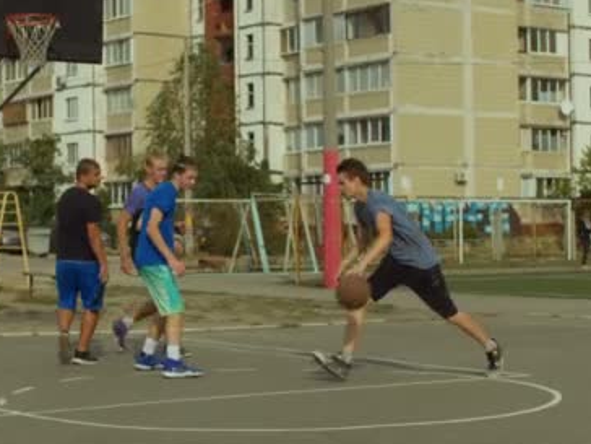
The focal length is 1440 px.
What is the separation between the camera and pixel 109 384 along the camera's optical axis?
41.3 feet

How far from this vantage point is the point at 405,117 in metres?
68.2

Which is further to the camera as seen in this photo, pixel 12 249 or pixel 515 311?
pixel 12 249

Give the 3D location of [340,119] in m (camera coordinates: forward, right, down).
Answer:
(71.23, 2.21, -5.07)

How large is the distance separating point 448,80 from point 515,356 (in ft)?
182

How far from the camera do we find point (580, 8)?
78049 millimetres

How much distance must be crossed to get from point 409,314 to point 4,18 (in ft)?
27.6

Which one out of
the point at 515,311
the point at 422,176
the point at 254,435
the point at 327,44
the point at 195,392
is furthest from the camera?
the point at 422,176

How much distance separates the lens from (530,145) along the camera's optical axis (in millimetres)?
74270

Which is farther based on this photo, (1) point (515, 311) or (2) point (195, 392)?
(1) point (515, 311)

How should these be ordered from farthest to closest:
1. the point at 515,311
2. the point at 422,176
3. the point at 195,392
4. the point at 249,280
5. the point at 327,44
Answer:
the point at 422,176
the point at 249,280
the point at 327,44
the point at 515,311
the point at 195,392

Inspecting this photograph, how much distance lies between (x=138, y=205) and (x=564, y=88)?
212 feet

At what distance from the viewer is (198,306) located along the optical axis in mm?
23916

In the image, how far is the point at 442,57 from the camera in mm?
69568

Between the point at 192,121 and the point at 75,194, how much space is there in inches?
2075

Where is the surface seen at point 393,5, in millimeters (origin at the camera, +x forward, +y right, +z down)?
(68311, 4670, -10270)

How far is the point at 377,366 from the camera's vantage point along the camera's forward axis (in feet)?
46.3

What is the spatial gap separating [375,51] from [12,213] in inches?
1704

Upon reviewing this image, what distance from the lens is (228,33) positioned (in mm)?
79372

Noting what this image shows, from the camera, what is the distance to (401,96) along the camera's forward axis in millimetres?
68096

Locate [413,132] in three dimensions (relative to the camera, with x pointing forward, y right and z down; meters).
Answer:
(68.18, 5.58, -4.24)

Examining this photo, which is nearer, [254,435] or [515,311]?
[254,435]

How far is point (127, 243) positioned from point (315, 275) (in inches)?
857
